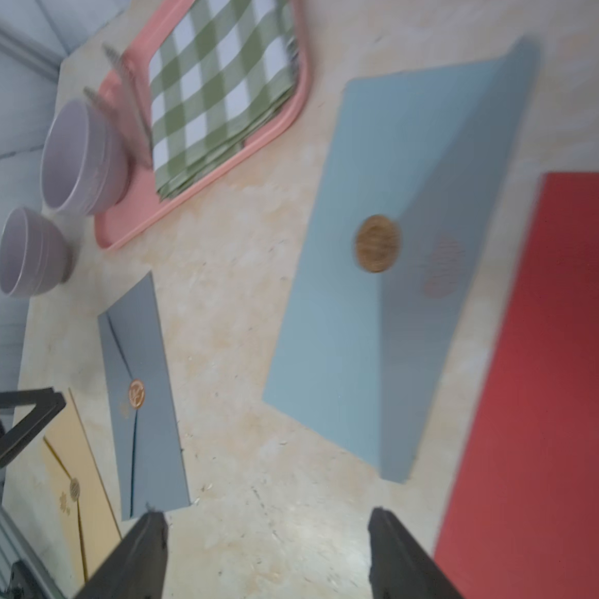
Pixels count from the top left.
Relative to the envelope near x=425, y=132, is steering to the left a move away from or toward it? Away from.
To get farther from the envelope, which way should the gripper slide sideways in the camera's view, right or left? Left.
